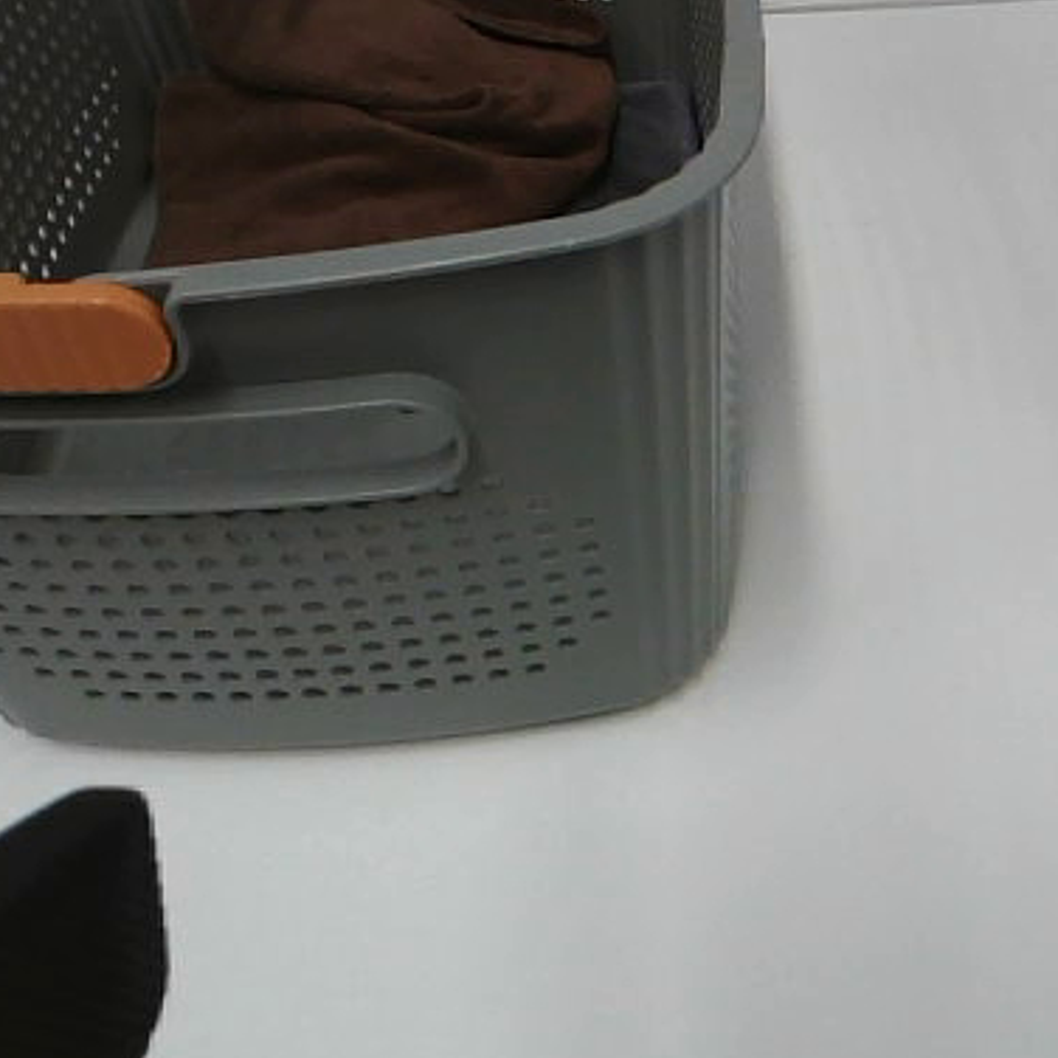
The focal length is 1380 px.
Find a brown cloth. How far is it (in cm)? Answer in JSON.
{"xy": [378, 105], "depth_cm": 57.0}
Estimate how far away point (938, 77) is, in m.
0.646
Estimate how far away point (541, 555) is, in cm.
35.5
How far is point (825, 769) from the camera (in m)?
0.409
